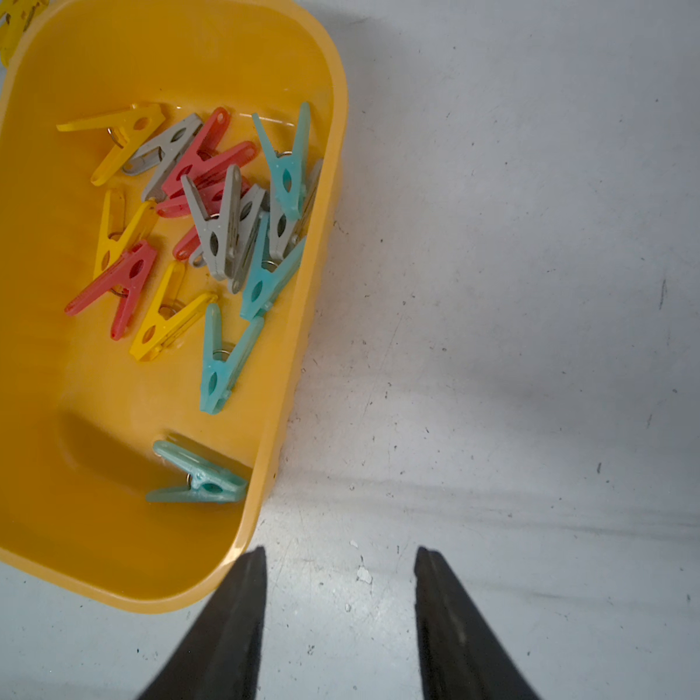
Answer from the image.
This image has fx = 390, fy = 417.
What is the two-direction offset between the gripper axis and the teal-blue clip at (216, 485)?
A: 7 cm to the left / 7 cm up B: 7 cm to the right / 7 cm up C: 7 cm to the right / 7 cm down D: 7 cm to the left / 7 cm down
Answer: D
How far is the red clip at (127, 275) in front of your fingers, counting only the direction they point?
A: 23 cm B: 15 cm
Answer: B
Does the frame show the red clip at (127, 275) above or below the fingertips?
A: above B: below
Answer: A
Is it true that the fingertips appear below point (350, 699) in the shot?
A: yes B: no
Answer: B
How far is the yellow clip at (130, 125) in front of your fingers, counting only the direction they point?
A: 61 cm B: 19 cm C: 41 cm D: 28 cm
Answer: B
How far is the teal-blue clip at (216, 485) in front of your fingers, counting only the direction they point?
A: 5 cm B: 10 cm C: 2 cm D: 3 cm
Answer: B
